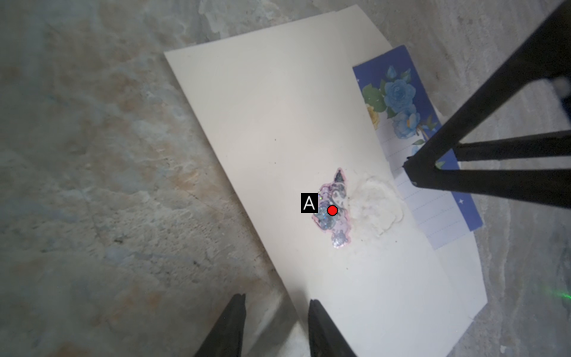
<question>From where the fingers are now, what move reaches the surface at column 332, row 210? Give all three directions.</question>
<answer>Right by 3.3 centimetres, up by 2.8 centimetres, forward by 3.5 centimetres</answer>
